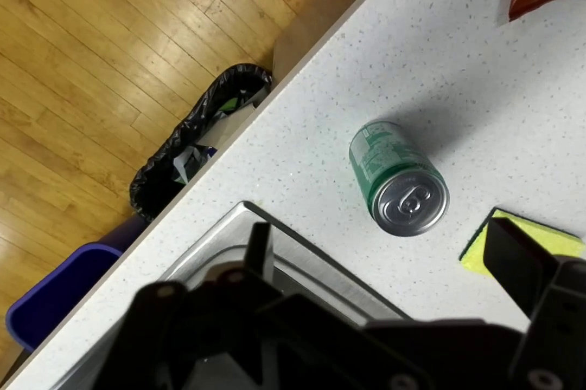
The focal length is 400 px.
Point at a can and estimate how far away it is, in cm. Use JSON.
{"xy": [403, 187], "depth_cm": 27.1}
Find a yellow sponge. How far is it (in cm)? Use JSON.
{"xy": [558, 241], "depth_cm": 41.3}
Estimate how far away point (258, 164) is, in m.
0.369
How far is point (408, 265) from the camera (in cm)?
43.6
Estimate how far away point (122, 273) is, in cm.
41.8
